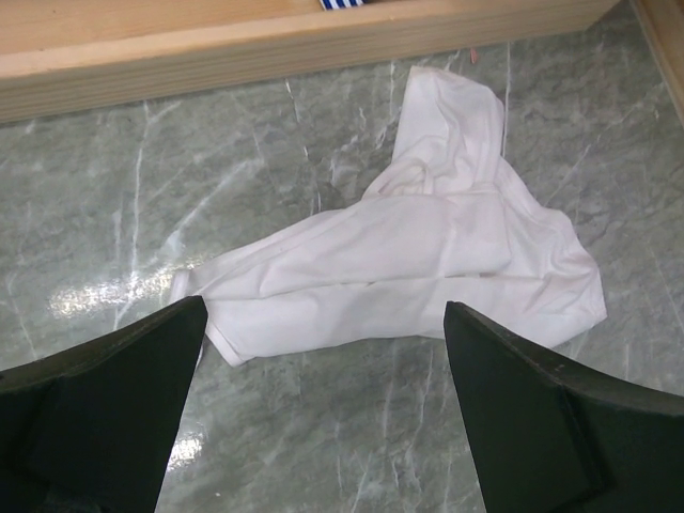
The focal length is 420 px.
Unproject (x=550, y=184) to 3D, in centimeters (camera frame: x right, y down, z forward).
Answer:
(18.4, -6.6, 36.4)

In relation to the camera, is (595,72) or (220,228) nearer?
(220,228)

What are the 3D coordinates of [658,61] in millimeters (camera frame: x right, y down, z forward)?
(306, -190, 398)

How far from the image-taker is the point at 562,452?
0.07 meters

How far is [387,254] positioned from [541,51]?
0.833 feet

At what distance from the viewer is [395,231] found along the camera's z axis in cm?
30.2

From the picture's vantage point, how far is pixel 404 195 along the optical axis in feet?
1.01

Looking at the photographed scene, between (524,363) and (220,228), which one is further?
(220,228)

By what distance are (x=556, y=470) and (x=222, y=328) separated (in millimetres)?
256

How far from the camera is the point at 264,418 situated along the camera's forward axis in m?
0.30

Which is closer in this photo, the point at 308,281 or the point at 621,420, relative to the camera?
the point at 621,420

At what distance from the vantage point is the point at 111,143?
307 mm

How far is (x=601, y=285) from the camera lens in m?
0.36

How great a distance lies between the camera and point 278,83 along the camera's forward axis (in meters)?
0.33

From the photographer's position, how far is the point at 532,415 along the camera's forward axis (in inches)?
3.17

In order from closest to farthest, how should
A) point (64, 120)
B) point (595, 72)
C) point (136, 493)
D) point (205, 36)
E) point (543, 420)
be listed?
1. point (543, 420)
2. point (136, 493)
3. point (205, 36)
4. point (64, 120)
5. point (595, 72)

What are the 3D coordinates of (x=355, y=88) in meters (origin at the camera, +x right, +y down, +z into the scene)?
(0.012, -0.141, 0.345)

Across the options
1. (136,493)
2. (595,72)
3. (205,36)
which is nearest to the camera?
(136,493)

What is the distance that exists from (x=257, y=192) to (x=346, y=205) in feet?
0.23

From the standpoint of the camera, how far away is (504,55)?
1.224ft

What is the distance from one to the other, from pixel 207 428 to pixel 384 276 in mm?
165

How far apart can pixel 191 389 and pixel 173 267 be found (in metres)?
0.09

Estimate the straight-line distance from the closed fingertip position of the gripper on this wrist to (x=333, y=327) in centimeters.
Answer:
15.3

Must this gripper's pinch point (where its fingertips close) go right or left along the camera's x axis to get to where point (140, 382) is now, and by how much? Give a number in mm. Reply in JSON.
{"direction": "left", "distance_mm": 43}

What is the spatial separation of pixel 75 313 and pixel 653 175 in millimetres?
499

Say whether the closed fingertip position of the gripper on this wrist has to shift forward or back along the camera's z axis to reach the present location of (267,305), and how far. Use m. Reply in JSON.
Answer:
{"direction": "forward", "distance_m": 0.151}

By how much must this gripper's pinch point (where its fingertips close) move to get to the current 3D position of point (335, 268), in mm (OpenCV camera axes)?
(2, -11, 150)
